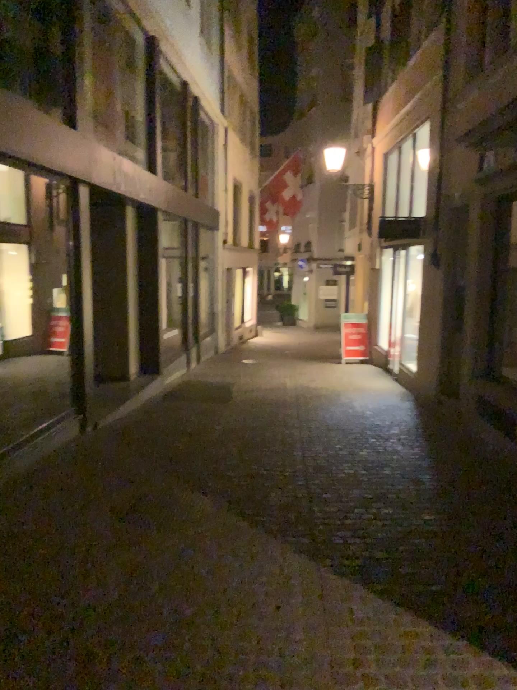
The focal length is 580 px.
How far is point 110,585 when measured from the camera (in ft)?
9.98

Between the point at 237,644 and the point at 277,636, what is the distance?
20 cm

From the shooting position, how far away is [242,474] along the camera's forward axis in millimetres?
4957

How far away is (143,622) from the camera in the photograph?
2.71 m

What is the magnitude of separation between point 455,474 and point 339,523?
1.43 meters

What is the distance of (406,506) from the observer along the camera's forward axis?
4.22 m

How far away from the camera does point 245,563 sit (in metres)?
3.35

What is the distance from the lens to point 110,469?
487cm

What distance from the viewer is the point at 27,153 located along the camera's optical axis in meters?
4.63

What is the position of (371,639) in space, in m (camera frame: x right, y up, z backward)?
(0.52, -1.38, -2.63)

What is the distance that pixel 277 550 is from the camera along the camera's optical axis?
3541mm

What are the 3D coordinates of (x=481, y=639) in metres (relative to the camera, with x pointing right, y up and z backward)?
(1.03, -1.38, -2.64)

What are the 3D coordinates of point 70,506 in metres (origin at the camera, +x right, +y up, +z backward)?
(-1.32, -1.19, -4.07)

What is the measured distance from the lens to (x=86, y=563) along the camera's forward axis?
3.27 metres

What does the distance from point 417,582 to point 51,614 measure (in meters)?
1.90
